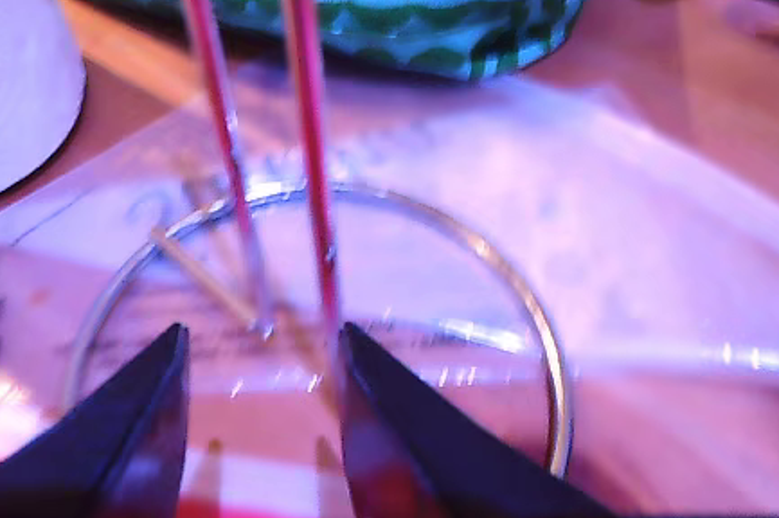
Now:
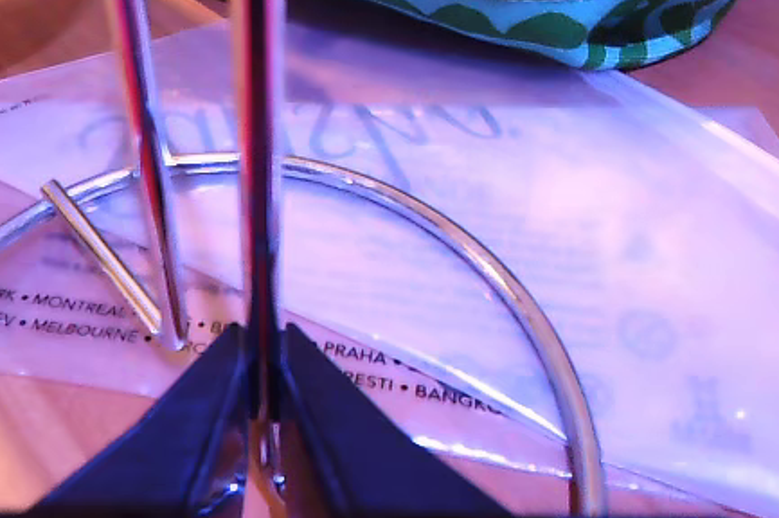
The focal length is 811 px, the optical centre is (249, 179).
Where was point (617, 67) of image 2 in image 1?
[500, 74]
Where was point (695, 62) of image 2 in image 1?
[561, 58]
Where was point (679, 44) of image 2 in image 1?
[542, 51]
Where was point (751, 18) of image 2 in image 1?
[599, 21]
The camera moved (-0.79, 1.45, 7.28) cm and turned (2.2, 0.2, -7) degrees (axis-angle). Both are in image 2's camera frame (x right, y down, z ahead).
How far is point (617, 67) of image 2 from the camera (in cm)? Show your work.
In image 1: (500, 74)
Lens distortion: small
Without the rotation = (500, 74) rotated by (-2.2, -0.2, 7) degrees = (505, 137)
Shift in x = 505 − 617 = -112 px
Pixels from centre = 505 − 249 = 256 px
Depth = (focal length × move right − pixels from centre × move ahead) ÷ shift = (811 × (-0.79) − 256 × 7.28) ÷ (-112) = (-640.69 − 1863.68) ÷ (-112) = -2504.37 ÷ (-112) = 22.4 cm
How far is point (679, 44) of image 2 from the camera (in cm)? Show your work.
In image 1: (542, 51)
Lens distortion: small
Without the rotation = (542, 51) rotated by (-2.2, -0.2, 7) degrees = (549, 119)
Shift in x = 549 − 679 = -130 px
Pixels from centre = 549 − 249 = 300 px
Depth = (focal length × move right − pixels from centre × move ahead) ÷ shift = (811 × (-0.79) − 300 × 7.28) ÷ (-130) = (-640.69 − 2184) ÷ (-130) = -2824.69 ÷ (-130) = 21.7 cm
